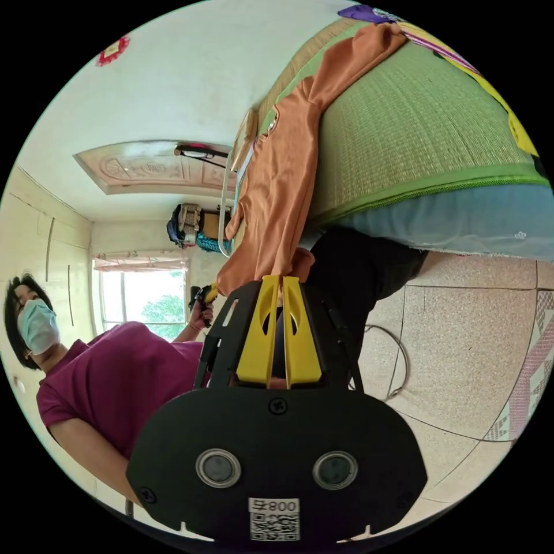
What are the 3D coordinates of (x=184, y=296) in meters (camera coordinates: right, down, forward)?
(-1.810, 0.312, 2.808)

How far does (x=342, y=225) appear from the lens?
0.854 ft

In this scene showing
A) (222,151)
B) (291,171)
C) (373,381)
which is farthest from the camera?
(222,151)

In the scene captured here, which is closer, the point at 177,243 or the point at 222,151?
the point at 222,151

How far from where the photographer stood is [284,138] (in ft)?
1.212

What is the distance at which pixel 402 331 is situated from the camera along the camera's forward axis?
1.876 ft

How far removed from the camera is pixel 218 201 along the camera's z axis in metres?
2.065

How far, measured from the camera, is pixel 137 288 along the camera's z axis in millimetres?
2490

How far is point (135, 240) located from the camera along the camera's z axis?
2284mm

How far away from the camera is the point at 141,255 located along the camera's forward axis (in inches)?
90.80

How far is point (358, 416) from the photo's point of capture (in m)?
0.040

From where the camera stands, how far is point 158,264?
2463 mm

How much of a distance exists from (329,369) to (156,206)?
3.000 metres

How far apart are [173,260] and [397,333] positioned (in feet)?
10.498

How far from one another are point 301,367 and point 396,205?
21.0 centimetres

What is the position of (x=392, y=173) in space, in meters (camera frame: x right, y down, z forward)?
(0.141, -0.133, 0.147)

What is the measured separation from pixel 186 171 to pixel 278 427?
6.821 ft

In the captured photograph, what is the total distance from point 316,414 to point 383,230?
0.260 metres

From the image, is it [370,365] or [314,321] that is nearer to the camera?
[314,321]

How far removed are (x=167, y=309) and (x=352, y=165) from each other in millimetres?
3583

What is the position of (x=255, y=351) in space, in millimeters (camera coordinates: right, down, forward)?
(-11, 32, 68)

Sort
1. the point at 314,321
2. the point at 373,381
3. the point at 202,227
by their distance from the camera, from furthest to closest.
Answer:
the point at 202,227, the point at 373,381, the point at 314,321

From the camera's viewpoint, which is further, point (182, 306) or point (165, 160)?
point (182, 306)
